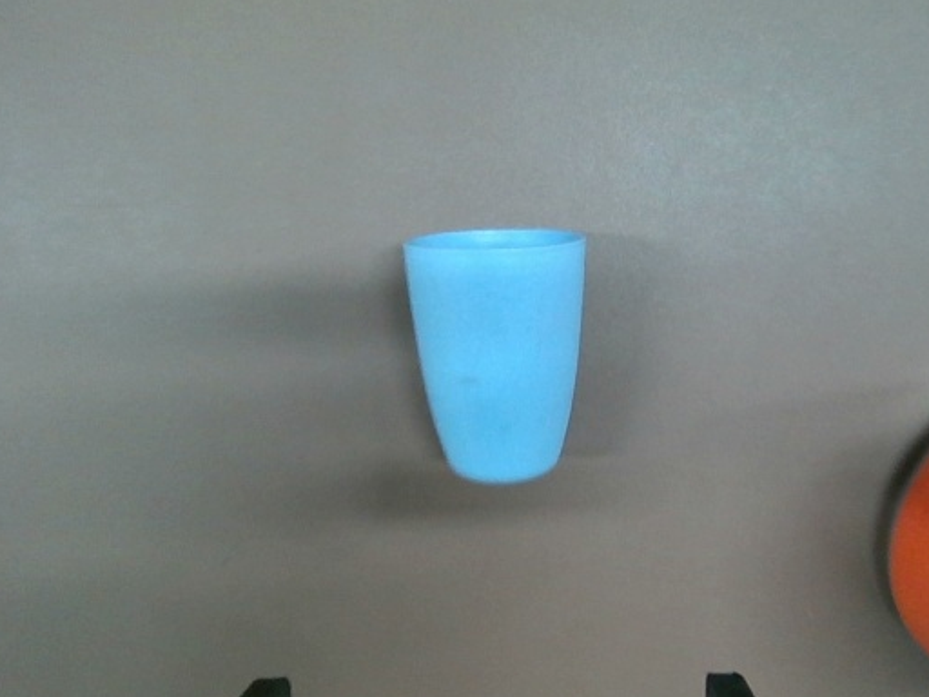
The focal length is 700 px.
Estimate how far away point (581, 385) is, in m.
0.35
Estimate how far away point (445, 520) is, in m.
0.37
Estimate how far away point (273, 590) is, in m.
0.38
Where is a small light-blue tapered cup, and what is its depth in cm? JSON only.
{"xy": [496, 293], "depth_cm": 26.6}
